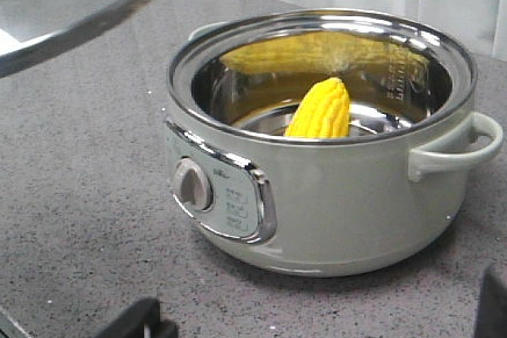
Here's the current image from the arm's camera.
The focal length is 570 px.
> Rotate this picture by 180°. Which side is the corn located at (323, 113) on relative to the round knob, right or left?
left
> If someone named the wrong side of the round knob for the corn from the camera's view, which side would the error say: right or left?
left
